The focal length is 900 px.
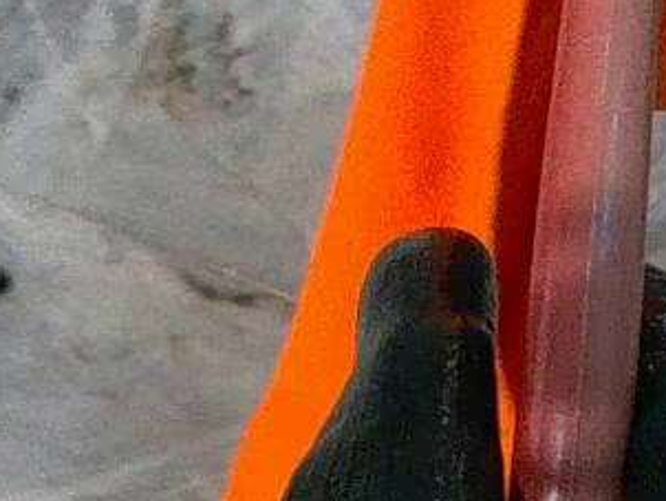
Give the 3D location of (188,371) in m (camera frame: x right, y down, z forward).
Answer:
(-0.130, 0.111, 0.850)

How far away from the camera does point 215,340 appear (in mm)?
868

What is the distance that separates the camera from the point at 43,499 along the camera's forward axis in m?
0.789

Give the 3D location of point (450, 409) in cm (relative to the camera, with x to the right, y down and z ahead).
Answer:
(0.9, 1.2, 6.6)

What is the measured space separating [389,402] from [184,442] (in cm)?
77.3

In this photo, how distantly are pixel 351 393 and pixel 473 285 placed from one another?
18mm

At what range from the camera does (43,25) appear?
1110 mm

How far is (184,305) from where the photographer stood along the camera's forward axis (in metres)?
0.890

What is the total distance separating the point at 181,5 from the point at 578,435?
113.5 cm

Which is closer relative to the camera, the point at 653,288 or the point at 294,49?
the point at 653,288

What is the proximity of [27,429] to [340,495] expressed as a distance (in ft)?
2.684

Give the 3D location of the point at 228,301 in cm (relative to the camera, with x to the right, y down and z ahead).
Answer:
(-9.9, 4.9, 89.2)

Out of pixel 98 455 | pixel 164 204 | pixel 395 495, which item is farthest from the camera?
pixel 164 204

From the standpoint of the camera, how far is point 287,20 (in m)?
1.120

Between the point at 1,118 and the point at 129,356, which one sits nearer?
the point at 129,356

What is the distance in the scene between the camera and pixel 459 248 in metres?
0.088

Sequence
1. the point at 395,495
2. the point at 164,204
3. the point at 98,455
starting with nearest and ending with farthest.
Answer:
the point at 395,495
the point at 98,455
the point at 164,204

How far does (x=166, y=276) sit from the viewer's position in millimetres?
908

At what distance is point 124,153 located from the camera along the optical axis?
99.6cm

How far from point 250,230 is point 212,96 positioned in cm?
19.8

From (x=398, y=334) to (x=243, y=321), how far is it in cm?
81.3

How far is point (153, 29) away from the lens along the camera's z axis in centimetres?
110.8

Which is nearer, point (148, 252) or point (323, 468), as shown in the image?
point (323, 468)
